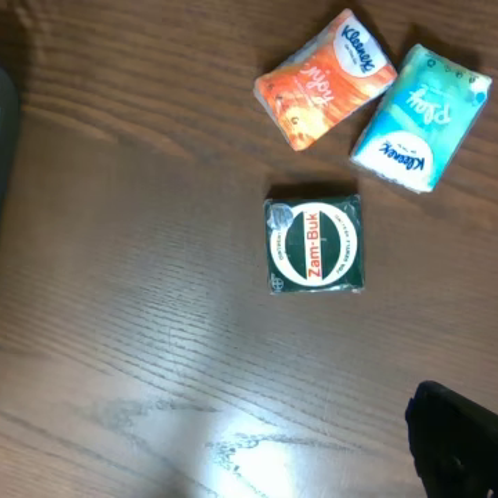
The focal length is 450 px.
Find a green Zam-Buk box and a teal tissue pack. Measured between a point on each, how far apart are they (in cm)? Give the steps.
Green Zam-Buk box: pixel (314, 227), depth ≈ 29.3 cm
Teal tissue pack: pixel (437, 96), depth ≈ 26.4 cm
Gap in the image plane ≈ 10.0 cm
Depth gap = 29.3 - 26.4 = 2.9 cm
Distance = √(gap in the image plane² + depth gap²) = √(10.0² + 2.9²) = 10.4 cm
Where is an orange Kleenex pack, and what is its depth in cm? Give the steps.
Pixel: (339, 71)
Opposite edges: (276, 120), (376, 41)
Span in pixels = √((376 - 276)² + (120 - 41)²) = 127 px
Actual span ≈ 7.3 cm
Distance = focal length · actual span / span in pixels = 450 · 7.3 / 127 = 25.9 cm
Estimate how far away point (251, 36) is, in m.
0.306
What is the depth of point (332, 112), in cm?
27.5
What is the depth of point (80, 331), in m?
0.360
